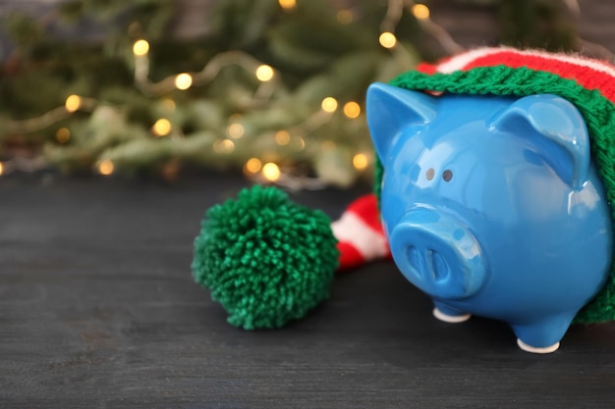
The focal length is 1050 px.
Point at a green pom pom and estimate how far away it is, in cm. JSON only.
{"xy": [265, 258], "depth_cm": 45.3}
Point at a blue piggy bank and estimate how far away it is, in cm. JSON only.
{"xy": [493, 207], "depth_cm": 40.6}
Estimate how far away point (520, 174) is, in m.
0.403
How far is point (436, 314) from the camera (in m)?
0.480
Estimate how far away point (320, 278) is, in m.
0.475
